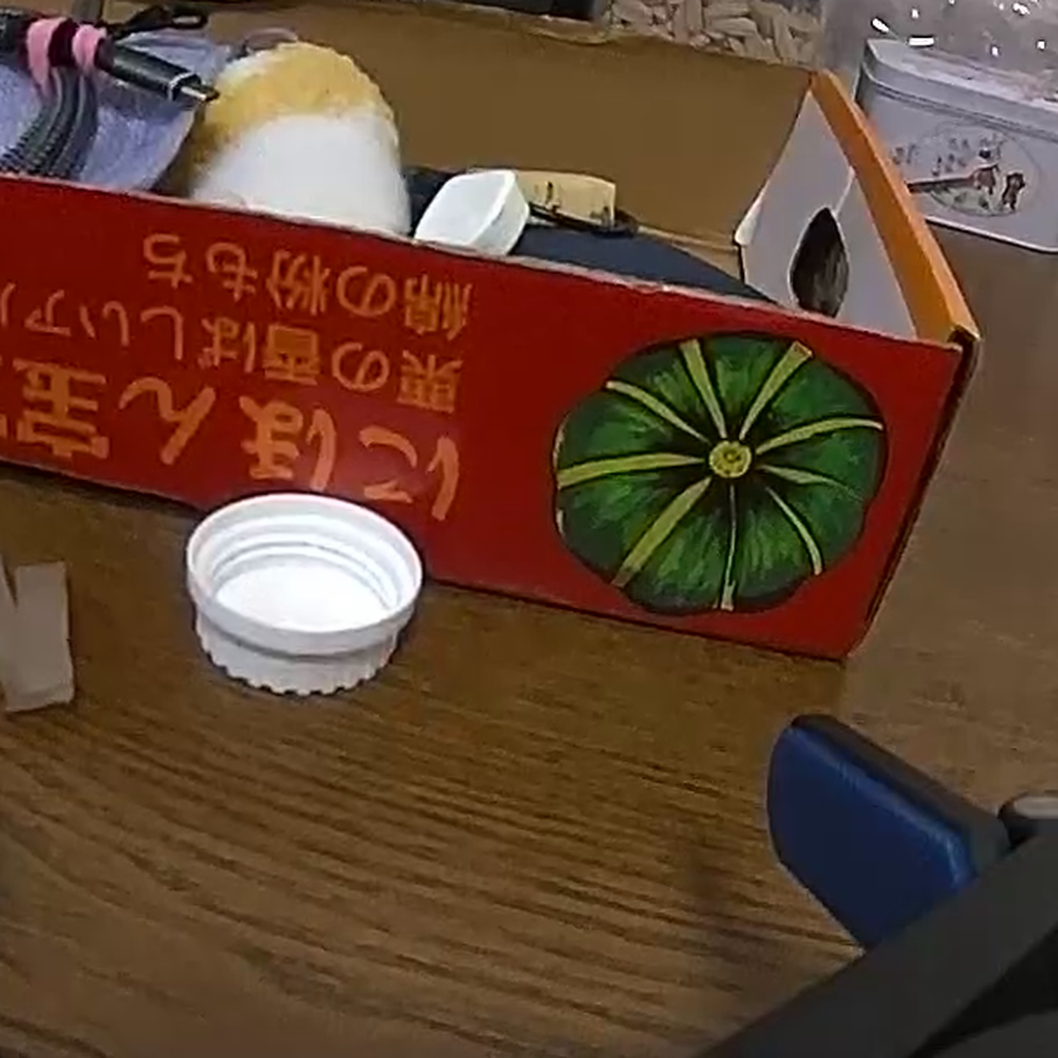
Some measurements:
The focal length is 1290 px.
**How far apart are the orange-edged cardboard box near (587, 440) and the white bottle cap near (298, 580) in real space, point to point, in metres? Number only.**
0.056

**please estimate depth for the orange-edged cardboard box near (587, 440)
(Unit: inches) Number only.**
8.8

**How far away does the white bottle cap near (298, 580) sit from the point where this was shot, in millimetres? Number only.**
220

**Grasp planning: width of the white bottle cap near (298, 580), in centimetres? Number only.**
3.9

